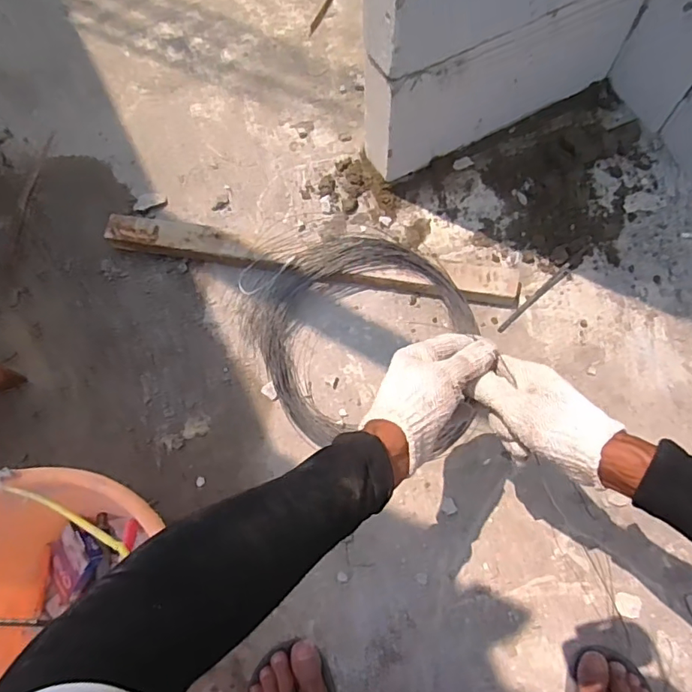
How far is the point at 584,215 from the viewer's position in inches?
32.06

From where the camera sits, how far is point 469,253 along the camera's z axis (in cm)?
81.8

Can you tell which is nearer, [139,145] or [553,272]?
[553,272]

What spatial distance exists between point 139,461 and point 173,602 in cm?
47.7

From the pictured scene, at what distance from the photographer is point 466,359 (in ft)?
1.514

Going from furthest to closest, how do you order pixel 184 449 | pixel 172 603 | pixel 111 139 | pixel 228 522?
pixel 111 139, pixel 184 449, pixel 228 522, pixel 172 603

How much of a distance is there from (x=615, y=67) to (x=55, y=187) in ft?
3.013

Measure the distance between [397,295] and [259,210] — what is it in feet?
0.864

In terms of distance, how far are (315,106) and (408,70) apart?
0.308 m

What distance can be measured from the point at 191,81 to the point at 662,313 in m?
0.861

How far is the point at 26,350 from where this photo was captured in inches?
30.91

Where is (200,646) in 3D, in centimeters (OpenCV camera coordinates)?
(-8.2, 16.9, 29.1)

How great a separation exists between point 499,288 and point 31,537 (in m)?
0.684

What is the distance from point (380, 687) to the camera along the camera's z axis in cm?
61.5

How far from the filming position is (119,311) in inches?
31.44

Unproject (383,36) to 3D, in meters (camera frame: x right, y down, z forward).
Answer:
(0.043, -0.352, 0.607)

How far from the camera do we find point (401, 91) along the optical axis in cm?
68.0

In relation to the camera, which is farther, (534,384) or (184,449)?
(184,449)

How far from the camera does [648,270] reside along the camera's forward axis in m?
0.793

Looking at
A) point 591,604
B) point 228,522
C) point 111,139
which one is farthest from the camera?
point 111,139

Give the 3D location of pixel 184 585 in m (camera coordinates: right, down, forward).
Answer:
(-0.091, 0.136, 0.295)

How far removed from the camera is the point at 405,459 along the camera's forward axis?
1.358 feet

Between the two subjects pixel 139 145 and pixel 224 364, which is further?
pixel 139 145
